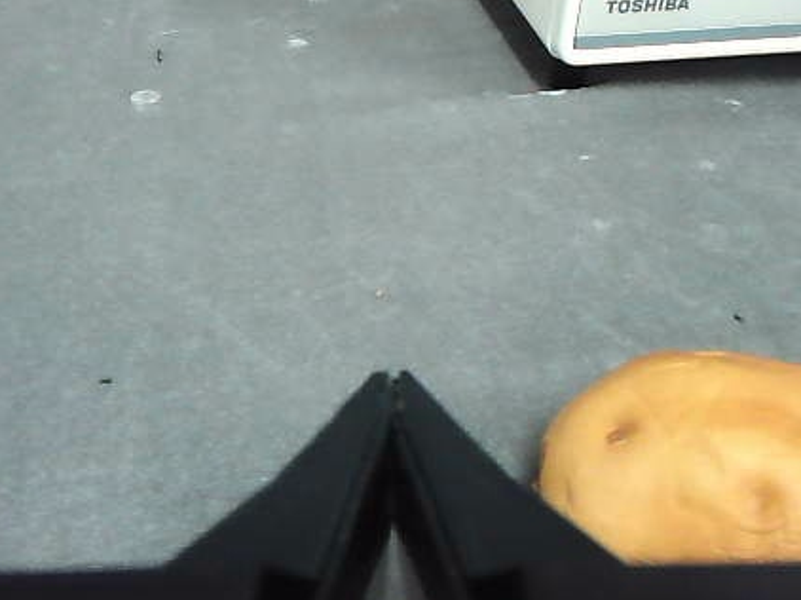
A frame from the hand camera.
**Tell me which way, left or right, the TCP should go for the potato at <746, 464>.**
right

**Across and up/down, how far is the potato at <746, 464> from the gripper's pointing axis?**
right by 78 mm, down by 46 mm

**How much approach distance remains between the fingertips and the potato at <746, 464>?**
57 mm

